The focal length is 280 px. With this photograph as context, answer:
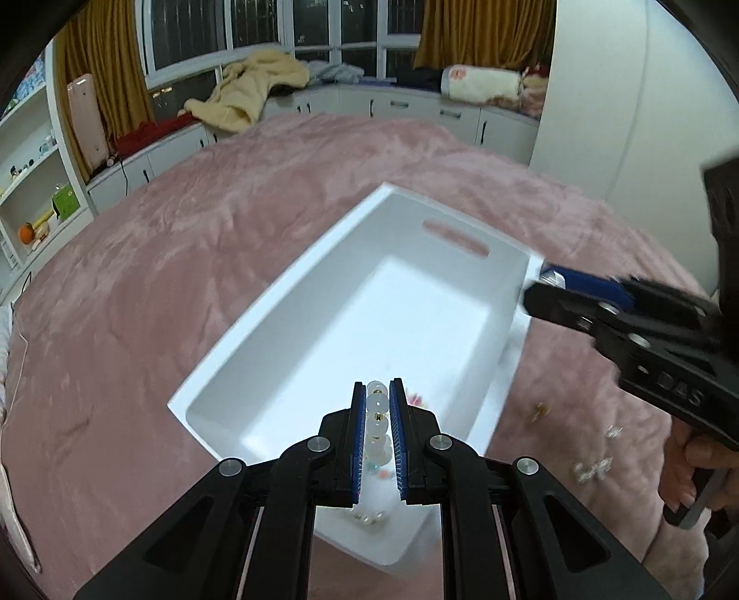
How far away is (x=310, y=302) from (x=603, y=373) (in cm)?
35.2

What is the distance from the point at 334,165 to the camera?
18.13 inches

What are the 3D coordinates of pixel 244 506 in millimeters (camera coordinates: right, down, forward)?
(-36, 52, 60)

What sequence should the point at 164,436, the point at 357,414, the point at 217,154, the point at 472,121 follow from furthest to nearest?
1. the point at 472,121
2. the point at 217,154
3. the point at 164,436
4. the point at 357,414

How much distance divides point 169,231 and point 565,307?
0.598m

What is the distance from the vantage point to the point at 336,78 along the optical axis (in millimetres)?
1483

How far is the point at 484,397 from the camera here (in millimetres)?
170

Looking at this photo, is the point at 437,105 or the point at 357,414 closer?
the point at 357,414

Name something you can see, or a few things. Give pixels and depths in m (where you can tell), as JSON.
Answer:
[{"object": "pale bead bracelet", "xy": [377, 429]}, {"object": "pink plush bedspread", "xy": [153, 277], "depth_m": 0.310}]

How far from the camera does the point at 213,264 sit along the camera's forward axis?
1.094 feet

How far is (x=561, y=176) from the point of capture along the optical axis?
91.7 cm

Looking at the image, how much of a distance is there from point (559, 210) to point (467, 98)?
1186mm

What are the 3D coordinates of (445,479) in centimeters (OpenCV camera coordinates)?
(2.0, 4.5, 6.8)

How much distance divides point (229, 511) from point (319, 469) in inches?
1.16

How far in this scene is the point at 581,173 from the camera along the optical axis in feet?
2.763

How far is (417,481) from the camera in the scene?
0.219 feet

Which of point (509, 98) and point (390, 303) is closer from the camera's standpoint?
point (390, 303)

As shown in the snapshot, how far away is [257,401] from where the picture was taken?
0.759ft
